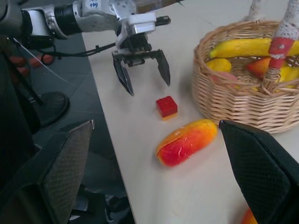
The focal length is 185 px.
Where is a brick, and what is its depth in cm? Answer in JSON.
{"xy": [166, 107], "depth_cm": 32.6}
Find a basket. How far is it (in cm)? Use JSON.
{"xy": [242, 105], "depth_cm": 25.8}
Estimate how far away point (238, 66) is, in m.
0.39
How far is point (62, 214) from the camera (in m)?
0.06
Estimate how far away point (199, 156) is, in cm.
27.9
